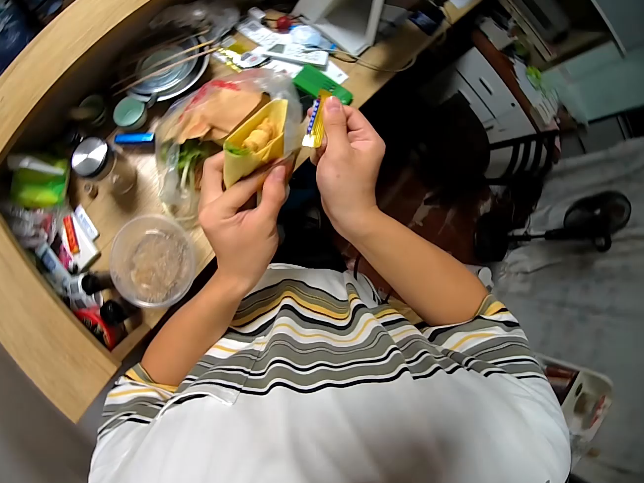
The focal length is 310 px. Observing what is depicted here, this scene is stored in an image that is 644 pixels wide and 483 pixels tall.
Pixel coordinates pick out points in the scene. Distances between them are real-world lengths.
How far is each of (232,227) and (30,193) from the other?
0.494 meters

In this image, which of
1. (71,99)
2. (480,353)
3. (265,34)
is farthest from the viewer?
(265,34)

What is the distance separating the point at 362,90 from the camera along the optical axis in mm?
676

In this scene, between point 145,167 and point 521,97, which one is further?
point 521,97

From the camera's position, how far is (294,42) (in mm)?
615

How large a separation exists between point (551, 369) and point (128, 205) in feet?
5.292

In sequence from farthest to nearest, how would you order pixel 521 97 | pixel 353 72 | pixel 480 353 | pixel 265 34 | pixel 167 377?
pixel 521 97 > pixel 353 72 > pixel 265 34 > pixel 167 377 > pixel 480 353

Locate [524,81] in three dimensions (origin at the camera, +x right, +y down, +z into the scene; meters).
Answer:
(1.103, -0.836, 1.179)

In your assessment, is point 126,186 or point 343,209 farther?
point 126,186

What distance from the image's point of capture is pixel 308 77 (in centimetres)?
62.3

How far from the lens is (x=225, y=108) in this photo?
0.534m

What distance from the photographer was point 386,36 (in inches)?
26.13

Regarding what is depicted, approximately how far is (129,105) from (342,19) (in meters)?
0.532

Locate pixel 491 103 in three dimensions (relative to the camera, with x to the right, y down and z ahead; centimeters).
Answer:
(94.8, -74.6, 135.8)

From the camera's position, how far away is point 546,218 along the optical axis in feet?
5.711

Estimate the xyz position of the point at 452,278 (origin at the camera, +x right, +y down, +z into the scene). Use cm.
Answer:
(15.8, 4.4, 34.1)

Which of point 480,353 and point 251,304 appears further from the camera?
point 251,304

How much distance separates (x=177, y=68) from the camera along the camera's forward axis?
1.650ft

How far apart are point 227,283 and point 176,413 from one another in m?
0.141

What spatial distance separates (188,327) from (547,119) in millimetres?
1840

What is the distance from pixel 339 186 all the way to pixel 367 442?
0.710 feet

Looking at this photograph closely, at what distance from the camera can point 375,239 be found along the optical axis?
31.4cm

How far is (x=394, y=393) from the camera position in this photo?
0.214m
